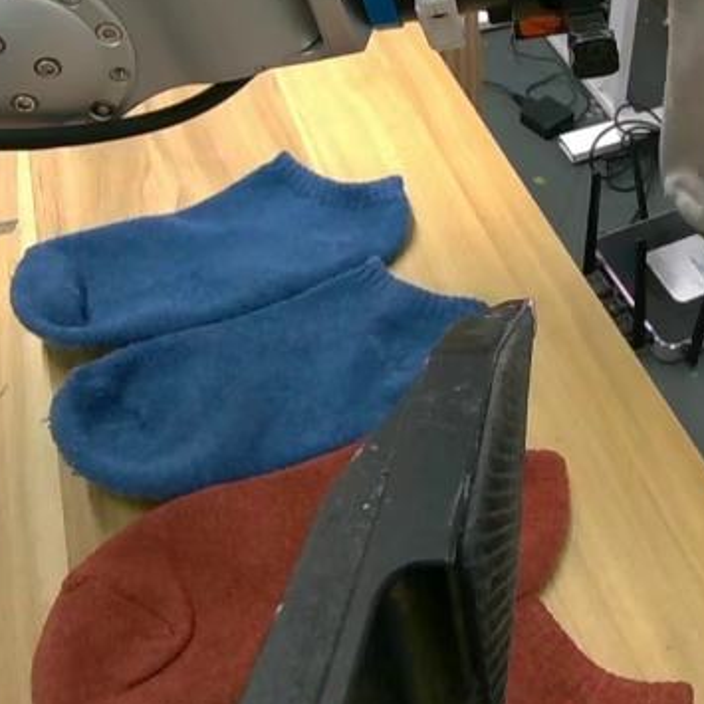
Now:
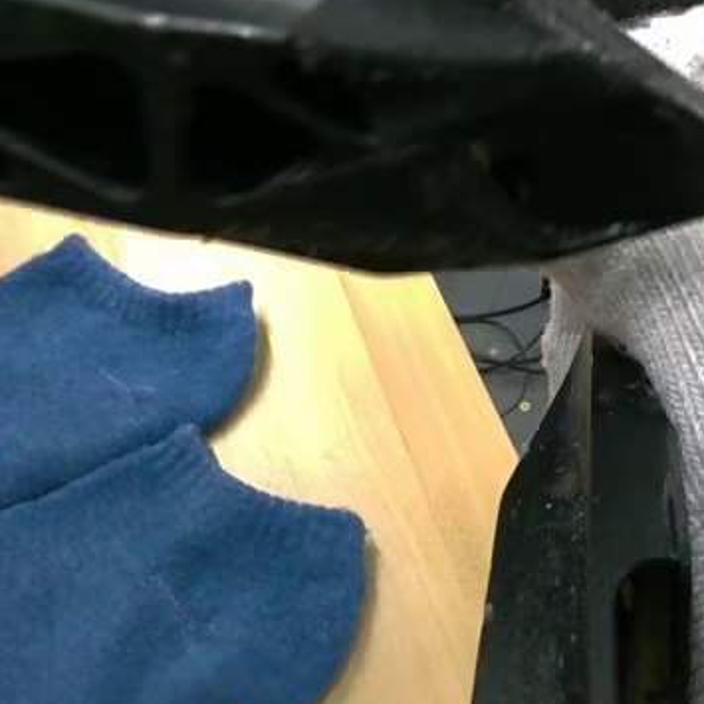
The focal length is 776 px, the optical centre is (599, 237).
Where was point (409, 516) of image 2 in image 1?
hidden
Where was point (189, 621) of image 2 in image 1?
[391, 360]
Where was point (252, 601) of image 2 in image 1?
[428, 349]
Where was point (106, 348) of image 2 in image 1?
[312, 219]
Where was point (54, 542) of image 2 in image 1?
[305, 320]
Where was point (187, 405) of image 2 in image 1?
[371, 248]
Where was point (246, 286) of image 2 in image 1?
[399, 178]
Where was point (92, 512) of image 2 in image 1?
[324, 304]
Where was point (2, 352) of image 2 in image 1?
[248, 223]
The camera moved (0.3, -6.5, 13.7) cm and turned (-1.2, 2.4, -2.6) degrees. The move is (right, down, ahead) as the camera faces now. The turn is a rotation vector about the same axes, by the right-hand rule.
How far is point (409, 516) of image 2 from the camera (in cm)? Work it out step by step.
Match in image 1: hidden, so can't triangulate
Depth by eye ~ 25.1 cm
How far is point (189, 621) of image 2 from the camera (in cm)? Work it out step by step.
Match in image 1: (391, 360)
Lens distortion: small
Without the rotation = (391, 360) rotated by (1.2, -2.4, 2.6) degrees = (351, 334)
Disparity in y = 334 - 621 = -287 px
Pixels from centre = 334 - 237 = 97 px
Depth = (focal length * move down - pixels from centre * move ahead) / disparity = (776 * (-6.5) - 97 * 13.7) / (-287) = (-5044 - 1328.9) / (-287) = -6372.9 / (-287) = 22.2 cm
